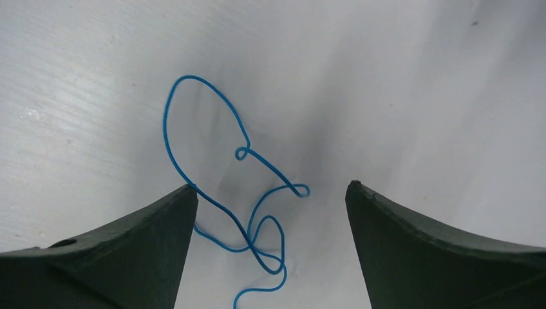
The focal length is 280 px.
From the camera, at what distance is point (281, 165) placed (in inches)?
7.21

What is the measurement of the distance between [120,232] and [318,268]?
15.9 cm

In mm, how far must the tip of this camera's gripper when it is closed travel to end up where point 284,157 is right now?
38

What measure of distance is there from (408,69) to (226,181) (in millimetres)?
147

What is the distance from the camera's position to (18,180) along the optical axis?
14.7 centimetres

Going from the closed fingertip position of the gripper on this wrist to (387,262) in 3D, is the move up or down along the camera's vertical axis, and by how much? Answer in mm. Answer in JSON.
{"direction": "down", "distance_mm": 20}

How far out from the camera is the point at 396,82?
19.3 centimetres

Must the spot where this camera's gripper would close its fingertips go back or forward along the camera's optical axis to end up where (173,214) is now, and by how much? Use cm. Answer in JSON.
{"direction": "back", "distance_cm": 3.3}

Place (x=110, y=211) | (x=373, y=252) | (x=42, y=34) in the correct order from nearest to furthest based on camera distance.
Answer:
(x=373, y=252) → (x=42, y=34) → (x=110, y=211)

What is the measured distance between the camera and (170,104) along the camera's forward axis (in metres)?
0.16

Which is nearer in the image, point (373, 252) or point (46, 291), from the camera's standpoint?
point (46, 291)

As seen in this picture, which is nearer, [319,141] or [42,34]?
[42,34]

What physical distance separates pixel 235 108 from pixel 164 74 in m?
0.04

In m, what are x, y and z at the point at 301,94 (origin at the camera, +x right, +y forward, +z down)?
(0.018, 0.177, -0.040)

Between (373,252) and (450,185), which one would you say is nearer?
(373,252)

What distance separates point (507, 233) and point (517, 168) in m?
0.06

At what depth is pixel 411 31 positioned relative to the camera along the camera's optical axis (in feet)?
0.62

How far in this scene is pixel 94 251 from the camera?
0.220ft

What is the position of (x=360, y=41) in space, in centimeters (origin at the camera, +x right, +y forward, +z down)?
(5.7, 18.0, -7.5)

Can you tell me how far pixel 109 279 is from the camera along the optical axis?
7.1 cm

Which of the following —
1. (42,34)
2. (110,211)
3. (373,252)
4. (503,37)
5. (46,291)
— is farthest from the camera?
(503,37)

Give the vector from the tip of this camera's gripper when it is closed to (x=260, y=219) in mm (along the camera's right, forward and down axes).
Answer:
(-7, 37, 24)

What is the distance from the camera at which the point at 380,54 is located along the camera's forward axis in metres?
0.19

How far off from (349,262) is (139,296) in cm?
16.6

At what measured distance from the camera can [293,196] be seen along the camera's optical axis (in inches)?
7.47

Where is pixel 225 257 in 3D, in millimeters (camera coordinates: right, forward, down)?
(-32, 186, 67)

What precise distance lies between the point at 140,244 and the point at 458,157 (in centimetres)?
23.4
